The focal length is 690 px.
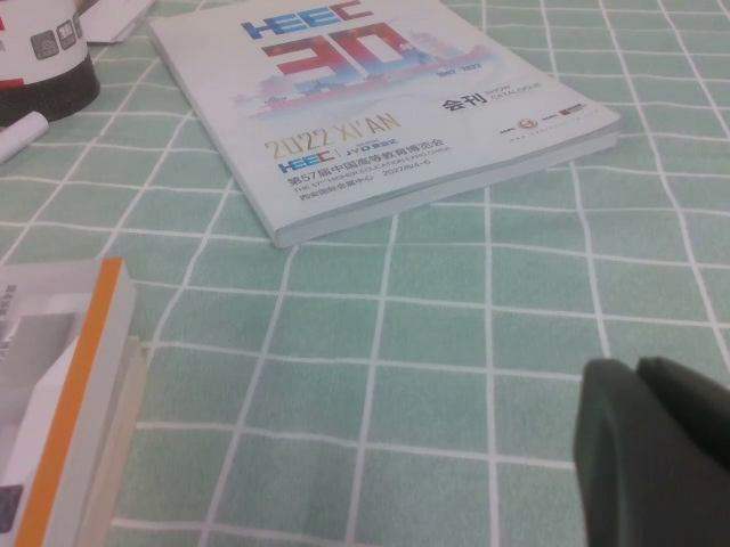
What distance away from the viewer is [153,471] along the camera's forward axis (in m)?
0.255

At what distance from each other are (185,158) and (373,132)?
11.4 centimetres

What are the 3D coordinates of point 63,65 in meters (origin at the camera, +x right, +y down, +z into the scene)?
(-0.188, -0.139, 0.448)

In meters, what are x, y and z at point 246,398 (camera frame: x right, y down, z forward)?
(-0.044, 0.047, 0.278)

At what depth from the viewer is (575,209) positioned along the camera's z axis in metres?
0.360

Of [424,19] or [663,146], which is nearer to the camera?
[663,146]

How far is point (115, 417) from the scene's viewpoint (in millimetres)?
251

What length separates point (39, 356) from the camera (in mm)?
241

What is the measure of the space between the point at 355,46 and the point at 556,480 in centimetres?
36.1

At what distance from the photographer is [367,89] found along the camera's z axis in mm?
453

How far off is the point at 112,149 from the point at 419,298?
228 mm

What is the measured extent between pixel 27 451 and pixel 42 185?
9.11 inches

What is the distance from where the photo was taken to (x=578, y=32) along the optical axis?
525mm

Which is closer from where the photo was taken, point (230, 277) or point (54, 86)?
point (230, 277)

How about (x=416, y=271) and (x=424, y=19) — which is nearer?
(x=416, y=271)

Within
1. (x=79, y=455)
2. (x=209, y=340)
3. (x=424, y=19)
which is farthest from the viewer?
(x=424, y=19)

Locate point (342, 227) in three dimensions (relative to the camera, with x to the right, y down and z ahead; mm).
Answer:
(-7, -28, 358)

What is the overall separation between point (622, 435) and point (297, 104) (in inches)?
15.12

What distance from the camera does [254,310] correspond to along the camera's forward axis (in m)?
0.316

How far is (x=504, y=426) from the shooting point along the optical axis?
0.860ft

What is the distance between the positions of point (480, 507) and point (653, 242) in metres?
0.171

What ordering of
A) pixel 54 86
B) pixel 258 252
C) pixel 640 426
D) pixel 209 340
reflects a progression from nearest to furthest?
pixel 640 426
pixel 209 340
pixel 258 252
pixel 54 86

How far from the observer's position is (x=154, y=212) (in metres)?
0.376
